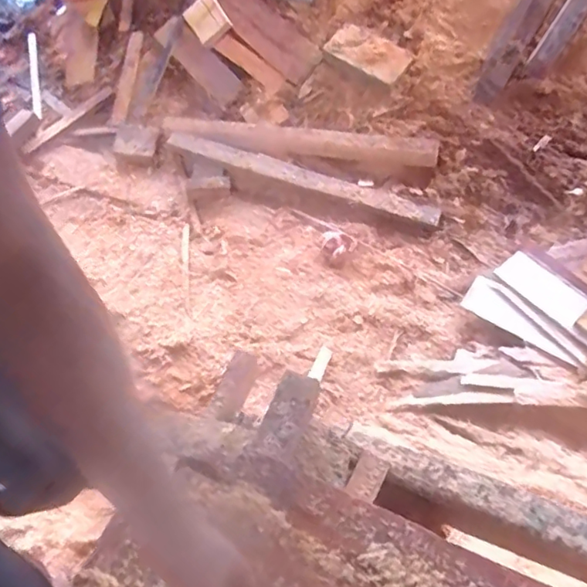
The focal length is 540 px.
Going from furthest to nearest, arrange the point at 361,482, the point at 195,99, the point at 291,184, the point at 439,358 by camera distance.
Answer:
the point at 195,99 > the point at 291,184 > the point at 439,358 > the point at 361,482

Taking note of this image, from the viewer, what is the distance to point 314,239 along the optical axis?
4.983 ft

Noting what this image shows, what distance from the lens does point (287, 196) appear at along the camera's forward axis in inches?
62.68

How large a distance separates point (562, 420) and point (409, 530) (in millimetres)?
746

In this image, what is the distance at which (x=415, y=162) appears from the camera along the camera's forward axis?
61.13 inches

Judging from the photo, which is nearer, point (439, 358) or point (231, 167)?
point (439, 358)

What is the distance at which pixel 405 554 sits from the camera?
0.556 m

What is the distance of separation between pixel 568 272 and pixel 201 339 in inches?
36.47

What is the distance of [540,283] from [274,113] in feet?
3.188

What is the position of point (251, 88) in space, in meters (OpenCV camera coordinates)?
(-0.139, -0.676, 1.792)

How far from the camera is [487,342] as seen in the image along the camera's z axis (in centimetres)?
125.9

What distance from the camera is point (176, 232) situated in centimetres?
158.3

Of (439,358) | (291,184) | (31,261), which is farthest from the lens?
(291,184)

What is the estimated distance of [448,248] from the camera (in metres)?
1.453

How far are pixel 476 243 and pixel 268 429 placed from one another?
0.985 metres

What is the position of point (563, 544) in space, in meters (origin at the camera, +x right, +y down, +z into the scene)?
(0.309, 0.288, 0.622)

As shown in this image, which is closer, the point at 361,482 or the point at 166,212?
the point at 361,482

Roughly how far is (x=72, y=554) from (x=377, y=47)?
157.0 cm

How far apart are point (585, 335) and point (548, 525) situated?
71.0 cm

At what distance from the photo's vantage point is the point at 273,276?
143.8 centimetres

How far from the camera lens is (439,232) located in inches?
57.93

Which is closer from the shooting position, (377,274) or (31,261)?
(31,261)

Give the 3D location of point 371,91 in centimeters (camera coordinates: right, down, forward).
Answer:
(23.5, -61.2, 164.7)
